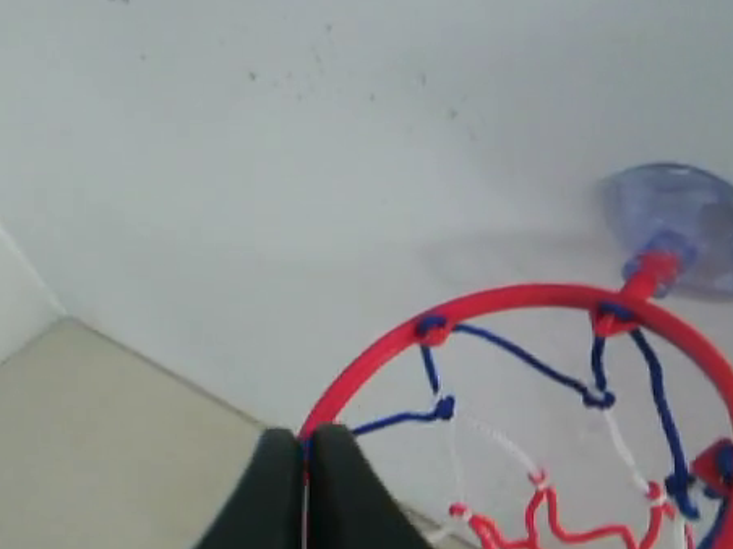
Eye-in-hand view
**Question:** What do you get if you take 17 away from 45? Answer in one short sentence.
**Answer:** Taking 17 away from 45 leaves 28.

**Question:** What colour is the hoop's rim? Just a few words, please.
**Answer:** Bright red

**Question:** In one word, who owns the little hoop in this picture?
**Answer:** Unknown

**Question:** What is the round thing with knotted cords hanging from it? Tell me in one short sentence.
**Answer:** It is a small toy basketball hoop with a net.

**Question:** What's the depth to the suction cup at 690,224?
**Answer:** 7.7 in

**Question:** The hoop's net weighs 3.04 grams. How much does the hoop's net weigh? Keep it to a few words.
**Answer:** 3.04 grams

